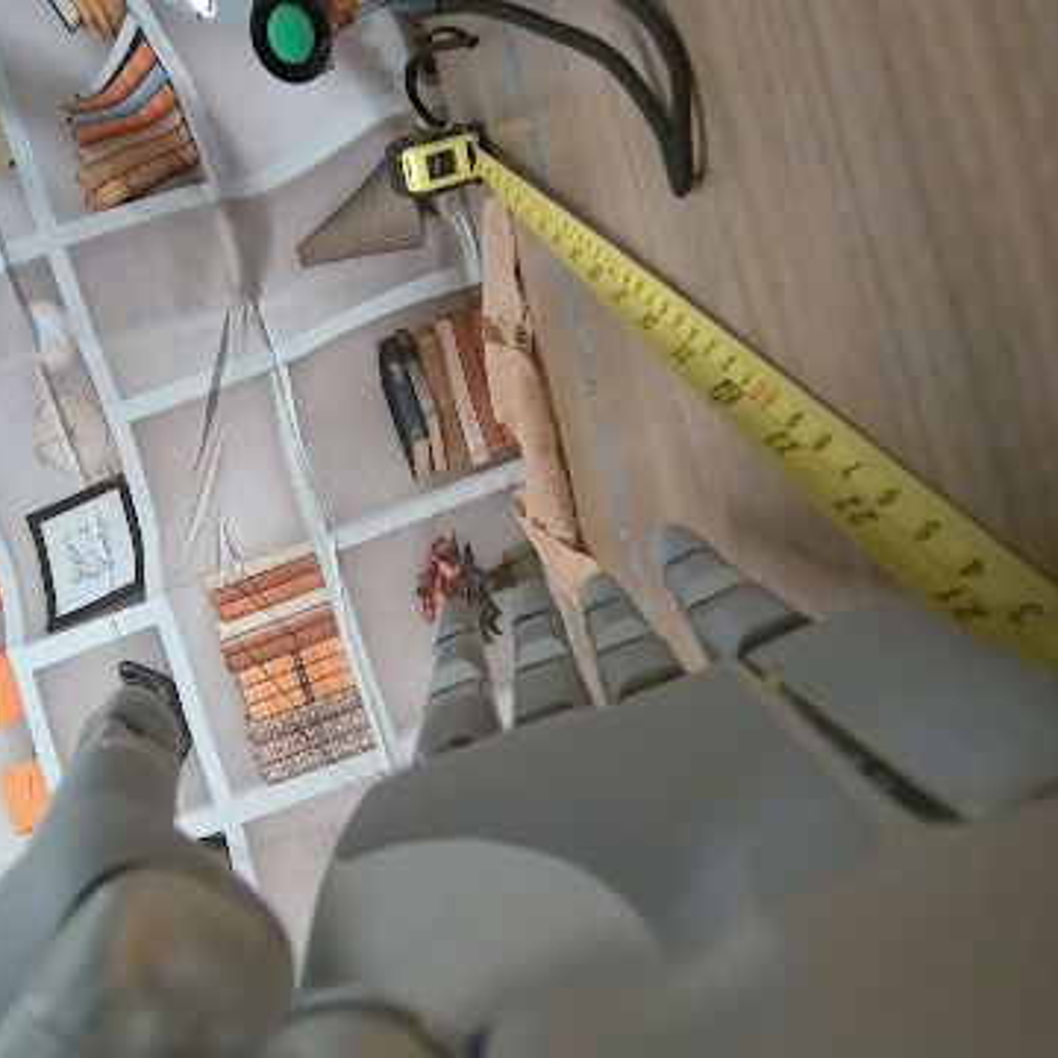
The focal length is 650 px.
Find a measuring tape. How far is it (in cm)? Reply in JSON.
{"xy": [806, 442], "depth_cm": 14.3}
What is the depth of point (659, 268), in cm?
21.3
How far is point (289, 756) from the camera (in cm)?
59.7
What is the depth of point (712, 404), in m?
0.167
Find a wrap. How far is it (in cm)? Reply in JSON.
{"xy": [539, 468], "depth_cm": 43.0}
